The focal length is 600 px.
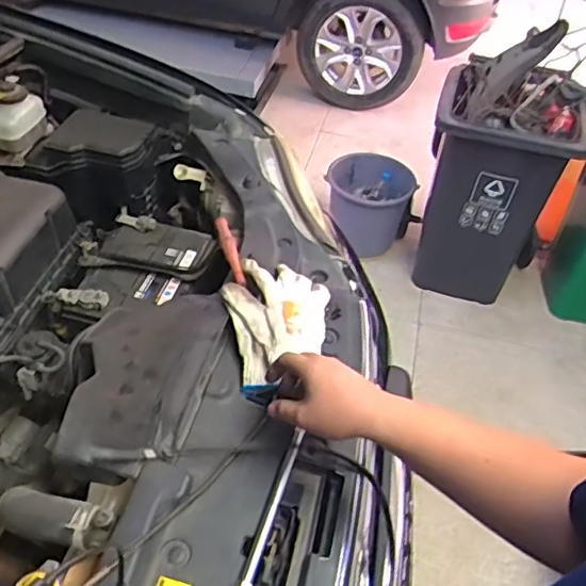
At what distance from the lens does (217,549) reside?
0.611 metres

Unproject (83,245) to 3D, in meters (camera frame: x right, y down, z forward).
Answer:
(-0.395, -0.089, 1.130)

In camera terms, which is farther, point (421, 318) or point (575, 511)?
point (421, 318)

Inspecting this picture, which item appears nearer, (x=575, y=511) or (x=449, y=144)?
(x=575, y=511)

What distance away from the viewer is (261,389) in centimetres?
73.4

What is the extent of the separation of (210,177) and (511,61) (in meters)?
1.915

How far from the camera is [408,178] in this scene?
9.303 feet

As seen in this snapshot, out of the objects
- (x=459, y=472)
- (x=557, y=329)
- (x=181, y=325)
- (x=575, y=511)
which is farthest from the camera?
(x=557, y=329)

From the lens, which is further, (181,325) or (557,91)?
(557,91)

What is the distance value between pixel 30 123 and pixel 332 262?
1.973ft

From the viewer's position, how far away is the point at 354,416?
22.49 inches

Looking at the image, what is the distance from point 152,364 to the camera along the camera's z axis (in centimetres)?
72.5

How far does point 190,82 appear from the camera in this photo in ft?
3.788

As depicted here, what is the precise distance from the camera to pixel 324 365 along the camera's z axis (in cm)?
62.1

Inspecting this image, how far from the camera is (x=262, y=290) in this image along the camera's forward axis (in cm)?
81.5

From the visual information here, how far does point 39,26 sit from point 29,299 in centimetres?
56.6

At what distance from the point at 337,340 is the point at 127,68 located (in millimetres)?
709

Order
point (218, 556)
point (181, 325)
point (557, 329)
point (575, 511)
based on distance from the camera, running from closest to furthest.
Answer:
point (575, 511) < point (218, 556) < point (181, 325) < point (557, 329)

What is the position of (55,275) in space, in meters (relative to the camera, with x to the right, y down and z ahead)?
(-0.421, -0.031, 1.065)

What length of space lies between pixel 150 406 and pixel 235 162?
0.539m

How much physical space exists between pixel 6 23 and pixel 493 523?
121.8cm

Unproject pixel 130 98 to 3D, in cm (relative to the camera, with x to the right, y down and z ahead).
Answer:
(-32.5, -38.9, 120.0)

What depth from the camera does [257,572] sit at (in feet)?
1.958
